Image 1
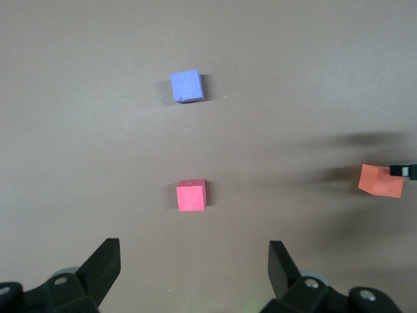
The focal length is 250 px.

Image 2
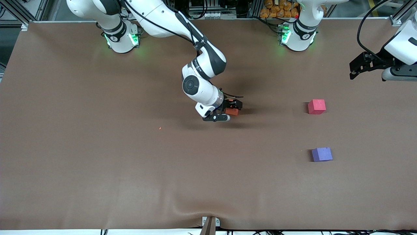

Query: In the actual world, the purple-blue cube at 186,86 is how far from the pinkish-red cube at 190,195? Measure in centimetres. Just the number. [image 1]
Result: 23.9
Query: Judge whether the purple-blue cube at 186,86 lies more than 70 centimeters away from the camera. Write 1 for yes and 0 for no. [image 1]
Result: 0
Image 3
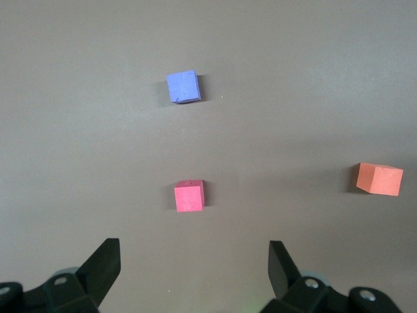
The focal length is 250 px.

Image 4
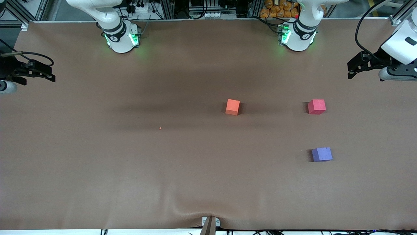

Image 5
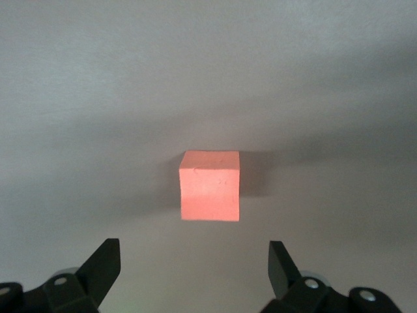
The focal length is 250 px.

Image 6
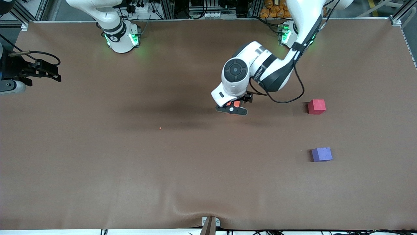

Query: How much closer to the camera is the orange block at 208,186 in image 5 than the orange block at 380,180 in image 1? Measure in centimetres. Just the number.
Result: 29.6
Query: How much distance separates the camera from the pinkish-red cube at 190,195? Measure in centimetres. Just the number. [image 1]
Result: 57.2
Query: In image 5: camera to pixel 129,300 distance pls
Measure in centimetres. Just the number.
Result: 39.2
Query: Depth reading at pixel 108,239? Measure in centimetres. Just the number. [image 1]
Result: 15.0
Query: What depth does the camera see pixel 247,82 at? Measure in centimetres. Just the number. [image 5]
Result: 26.9
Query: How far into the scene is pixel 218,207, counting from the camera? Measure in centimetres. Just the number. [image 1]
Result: 63.6
